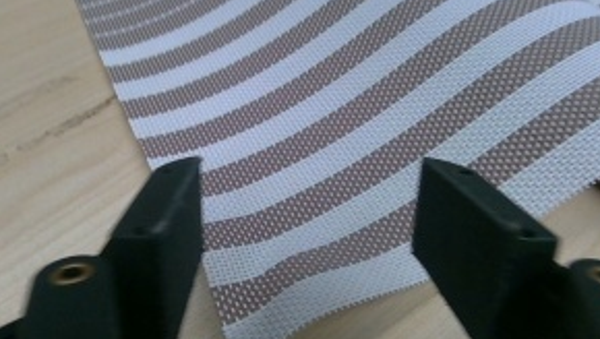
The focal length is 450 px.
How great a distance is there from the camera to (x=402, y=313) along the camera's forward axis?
0.472 feet

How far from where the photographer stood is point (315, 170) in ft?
0.557

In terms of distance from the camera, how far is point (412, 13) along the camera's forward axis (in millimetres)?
187

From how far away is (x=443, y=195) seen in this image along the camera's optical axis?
0.299 ft

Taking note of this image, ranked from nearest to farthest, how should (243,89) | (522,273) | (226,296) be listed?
(522,273) < (226,296) < (243,89)

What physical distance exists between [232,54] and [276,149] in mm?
55

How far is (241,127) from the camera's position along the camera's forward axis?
0.178m

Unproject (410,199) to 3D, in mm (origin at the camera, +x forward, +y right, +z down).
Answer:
(165, 40, 11)

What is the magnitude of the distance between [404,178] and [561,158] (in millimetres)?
52

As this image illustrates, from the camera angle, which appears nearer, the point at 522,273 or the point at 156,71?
the point at 522,273

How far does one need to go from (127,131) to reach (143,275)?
0.118 meters

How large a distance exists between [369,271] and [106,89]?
0.129 meters

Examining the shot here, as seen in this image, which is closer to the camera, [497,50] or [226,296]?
[226,296]

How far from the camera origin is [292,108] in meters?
0.184

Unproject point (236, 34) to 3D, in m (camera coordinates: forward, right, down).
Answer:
(0.206, -0.030, -0.063)

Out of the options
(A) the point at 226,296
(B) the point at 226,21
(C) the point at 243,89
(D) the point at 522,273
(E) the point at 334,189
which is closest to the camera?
(D) the point at 522,273

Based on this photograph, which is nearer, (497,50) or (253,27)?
(497,50)

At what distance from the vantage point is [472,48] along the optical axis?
17.4cm

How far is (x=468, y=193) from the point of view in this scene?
84mm

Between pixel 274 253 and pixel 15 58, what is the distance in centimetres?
14.8

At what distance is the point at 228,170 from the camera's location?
0.167m

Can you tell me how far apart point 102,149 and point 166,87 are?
1.49 inches

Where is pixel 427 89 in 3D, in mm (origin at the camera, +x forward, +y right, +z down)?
(178, 49, -31)
